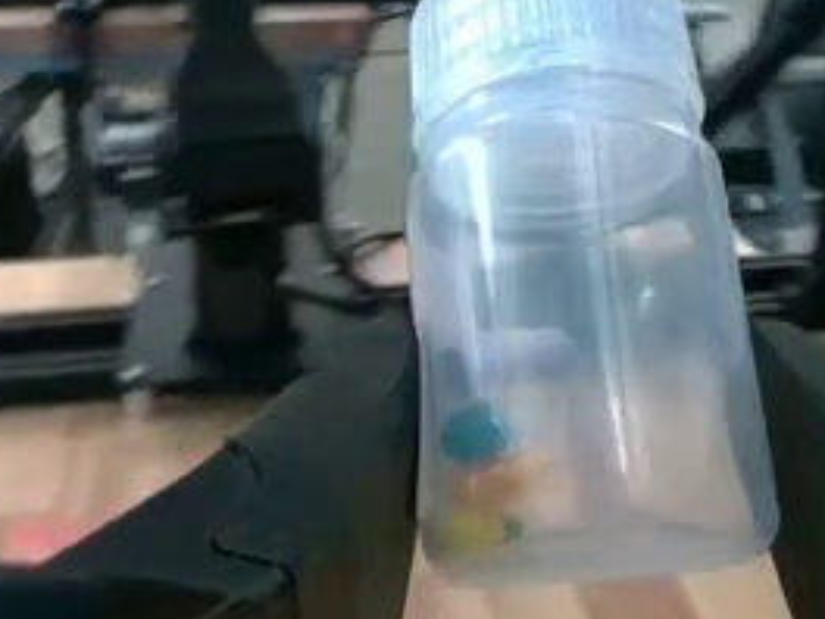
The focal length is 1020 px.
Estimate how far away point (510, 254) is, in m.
0.104
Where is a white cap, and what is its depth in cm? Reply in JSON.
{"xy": [554, 1], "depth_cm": 11.7}
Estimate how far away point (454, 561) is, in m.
0.096
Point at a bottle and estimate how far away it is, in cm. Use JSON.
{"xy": [598, 467], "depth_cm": 9.5}
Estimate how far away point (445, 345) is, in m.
0.104
